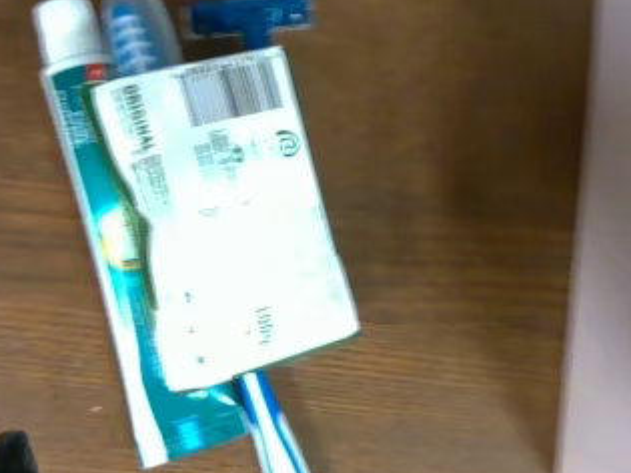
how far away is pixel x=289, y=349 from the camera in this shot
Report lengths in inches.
It's roughly 7.3 in from the lens.
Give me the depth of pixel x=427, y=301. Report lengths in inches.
Its depth is about 9.1 in.
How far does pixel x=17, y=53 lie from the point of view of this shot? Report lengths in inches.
About 8.7 in.
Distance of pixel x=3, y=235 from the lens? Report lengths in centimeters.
Roughly 21.5 cm.
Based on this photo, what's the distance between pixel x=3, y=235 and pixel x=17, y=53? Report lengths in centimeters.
~6.1 cm
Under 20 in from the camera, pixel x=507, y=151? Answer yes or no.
yes
